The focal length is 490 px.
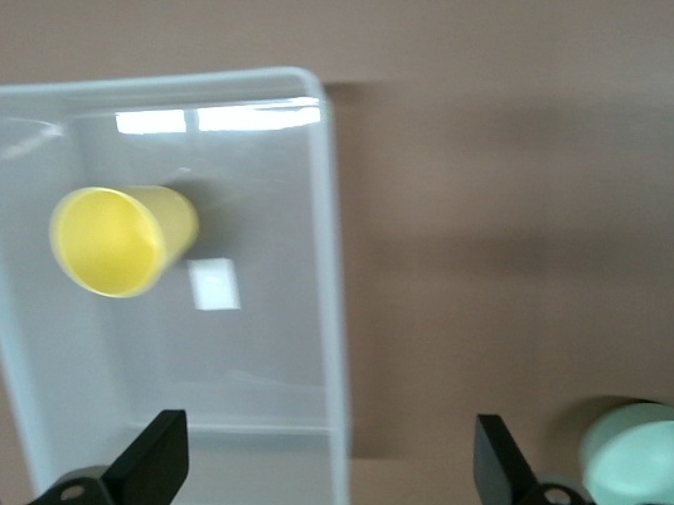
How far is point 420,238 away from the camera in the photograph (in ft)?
1.287

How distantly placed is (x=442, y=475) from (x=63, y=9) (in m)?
0.505

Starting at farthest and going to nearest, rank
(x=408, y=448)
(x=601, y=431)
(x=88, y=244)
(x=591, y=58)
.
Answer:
1. (x=408, y=448)
2. (x=601, y=431)
3. (x=88, y=244)
4. (x=591, y=58)

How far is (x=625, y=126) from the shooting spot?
34.8cm

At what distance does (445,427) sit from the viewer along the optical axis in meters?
0.434

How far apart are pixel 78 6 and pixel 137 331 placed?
269 mm

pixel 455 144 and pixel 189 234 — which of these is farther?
pixel 189 234

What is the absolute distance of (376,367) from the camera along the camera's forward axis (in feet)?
1.403

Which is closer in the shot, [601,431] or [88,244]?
[88,244]

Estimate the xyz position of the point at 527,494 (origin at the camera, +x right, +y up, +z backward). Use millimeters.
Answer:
(43, -54, -106)

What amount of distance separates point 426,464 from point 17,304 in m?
0.363

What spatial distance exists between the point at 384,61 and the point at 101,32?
0.721 ft

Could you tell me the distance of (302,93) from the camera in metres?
0.363

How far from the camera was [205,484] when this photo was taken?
40.5 centimetres

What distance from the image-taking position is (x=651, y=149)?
0.350 metres

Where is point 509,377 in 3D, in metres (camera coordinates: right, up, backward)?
(0.150, -0.108, -0.413)

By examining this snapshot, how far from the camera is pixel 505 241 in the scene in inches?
15.06

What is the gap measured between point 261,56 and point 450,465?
389mm

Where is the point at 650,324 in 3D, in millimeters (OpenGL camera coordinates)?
(257, -59, -384)

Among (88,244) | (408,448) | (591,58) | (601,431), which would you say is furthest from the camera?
(408,448)

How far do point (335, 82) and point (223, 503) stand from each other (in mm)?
337

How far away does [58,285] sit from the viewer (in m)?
0.406
